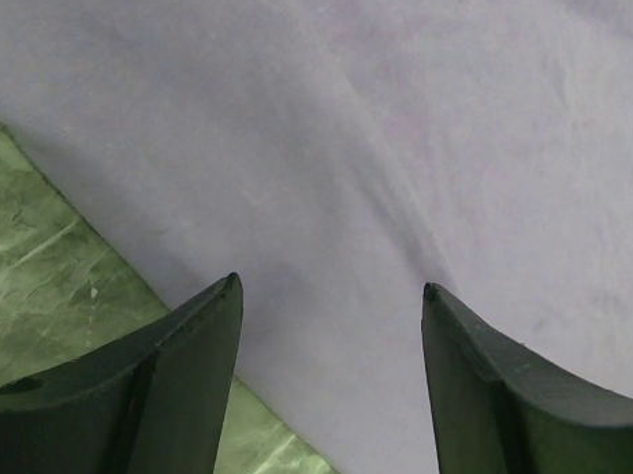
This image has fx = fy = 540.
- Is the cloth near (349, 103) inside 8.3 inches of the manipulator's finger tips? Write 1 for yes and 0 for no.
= 1
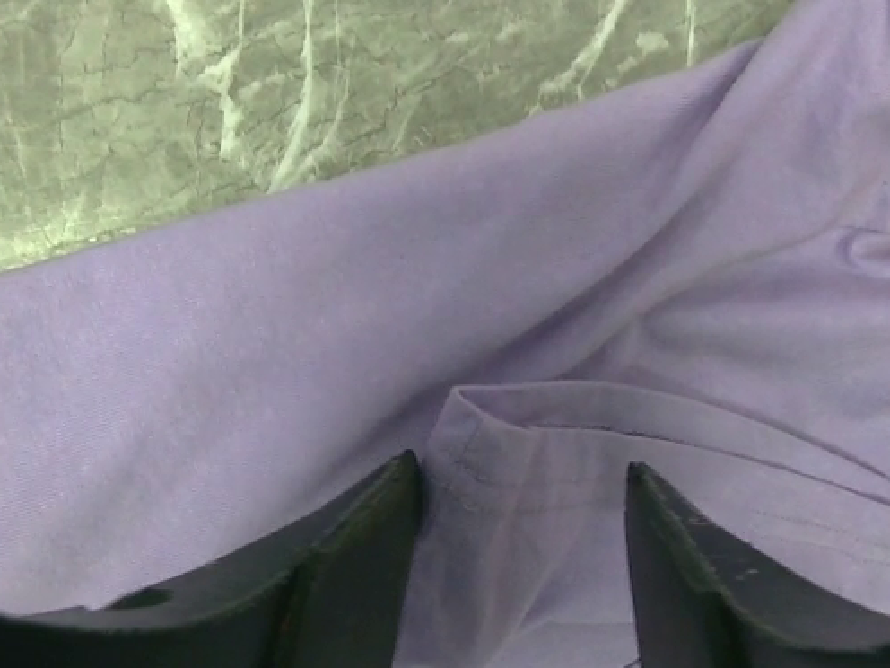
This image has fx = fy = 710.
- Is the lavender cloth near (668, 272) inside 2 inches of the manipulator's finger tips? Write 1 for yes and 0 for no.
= 0
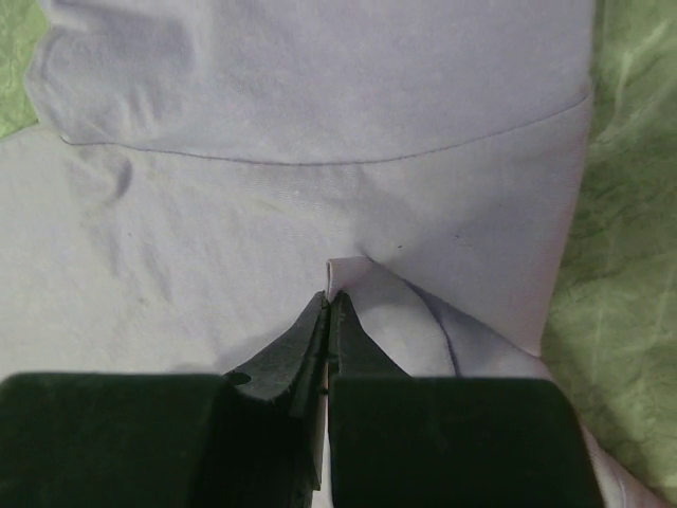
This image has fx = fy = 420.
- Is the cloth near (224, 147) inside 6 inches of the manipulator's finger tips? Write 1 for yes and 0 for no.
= 1
